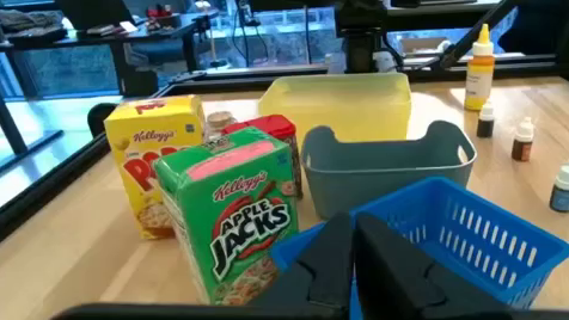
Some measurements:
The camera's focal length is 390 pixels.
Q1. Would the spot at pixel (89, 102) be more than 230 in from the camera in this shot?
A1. Nope.

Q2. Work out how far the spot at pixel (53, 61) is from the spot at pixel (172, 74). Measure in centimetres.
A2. 122.8 cm.

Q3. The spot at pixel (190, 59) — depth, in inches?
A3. 88.9 in.

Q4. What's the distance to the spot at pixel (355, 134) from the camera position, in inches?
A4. 18.1 in.

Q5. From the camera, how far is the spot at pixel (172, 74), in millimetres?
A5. 3407 mm.

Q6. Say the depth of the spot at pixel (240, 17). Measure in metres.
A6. 1.246 m.

